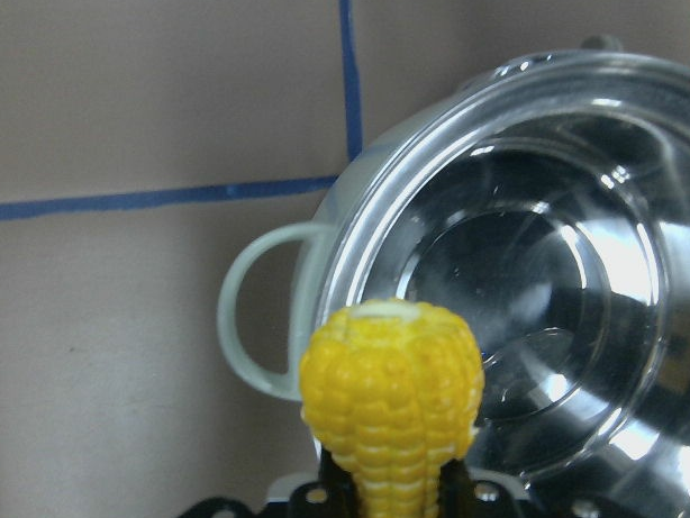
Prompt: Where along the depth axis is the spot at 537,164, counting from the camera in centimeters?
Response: 29.8

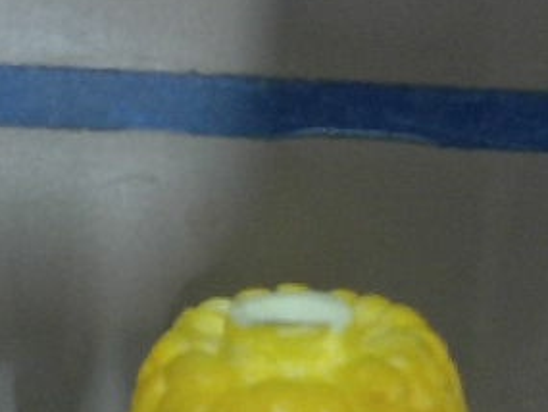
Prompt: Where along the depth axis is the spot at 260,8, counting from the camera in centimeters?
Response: 14.0

